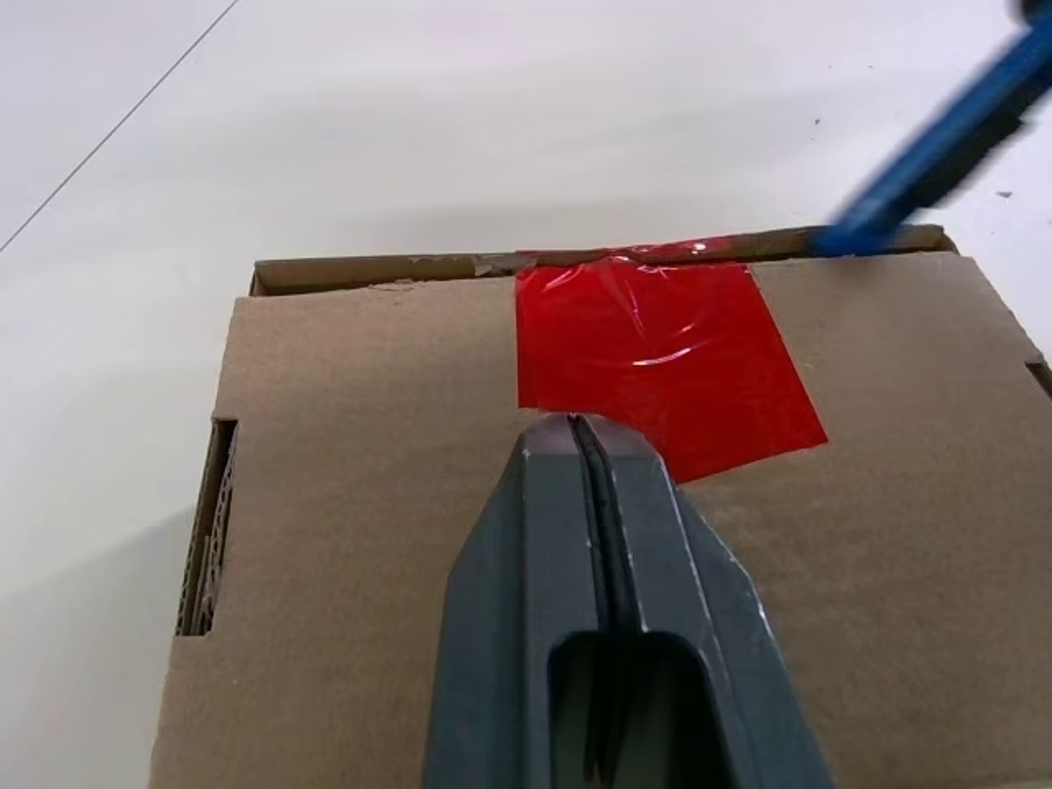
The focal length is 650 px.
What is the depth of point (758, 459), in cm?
10.8
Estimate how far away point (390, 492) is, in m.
0.102
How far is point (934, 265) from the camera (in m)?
0.136
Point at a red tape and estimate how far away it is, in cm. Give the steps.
Pixel: (656, 355)
Opposite edges: (518, 370), (796, 370)
Span in the image = 796 - 518 = 278 px
Physical span ≈ 5.1 cm
Depth = focal length × physical span / span in the image = 650 × 5.1 / 278 = 11.9 cm
